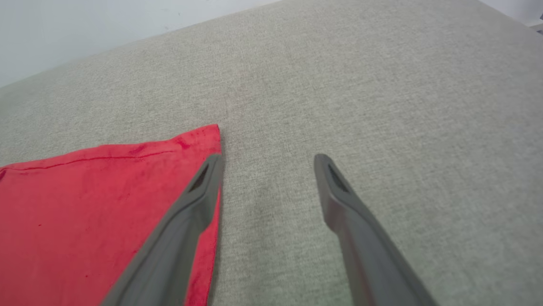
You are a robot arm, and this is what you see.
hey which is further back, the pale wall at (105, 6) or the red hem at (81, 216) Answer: pale wall
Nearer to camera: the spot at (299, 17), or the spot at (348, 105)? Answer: spot at (348, 105)
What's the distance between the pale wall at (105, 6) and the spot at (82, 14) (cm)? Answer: 5.1
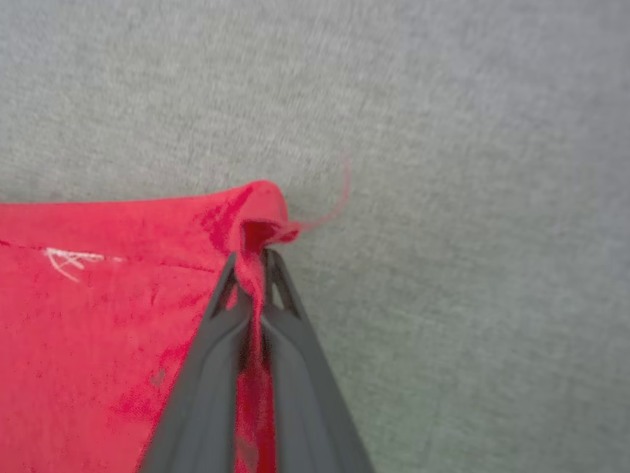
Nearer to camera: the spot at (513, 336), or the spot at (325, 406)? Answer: spot at (325, 406)
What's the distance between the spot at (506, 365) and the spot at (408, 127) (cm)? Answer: 8.5
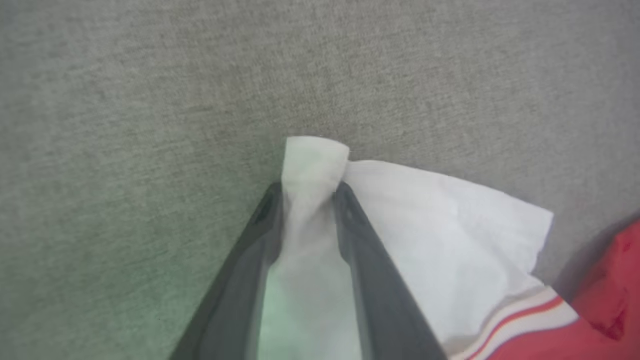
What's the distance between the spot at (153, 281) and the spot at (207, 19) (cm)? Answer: 8.6
